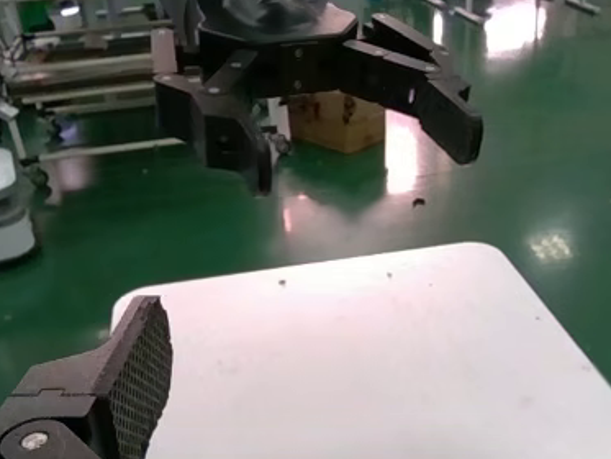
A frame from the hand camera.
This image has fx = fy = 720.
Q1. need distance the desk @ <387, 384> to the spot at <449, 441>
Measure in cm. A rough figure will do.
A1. ~10 centimetres

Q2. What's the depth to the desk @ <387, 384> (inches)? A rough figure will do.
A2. About 31 inches from the camera.

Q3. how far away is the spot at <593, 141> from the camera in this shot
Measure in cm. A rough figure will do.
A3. Roughly 270 centimetres.

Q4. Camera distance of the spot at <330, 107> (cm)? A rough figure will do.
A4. Its depth is about 282 centimetres.

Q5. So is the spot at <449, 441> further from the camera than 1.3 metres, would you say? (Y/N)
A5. N.

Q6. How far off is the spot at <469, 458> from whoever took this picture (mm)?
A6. Estimated at 675 millimetres.

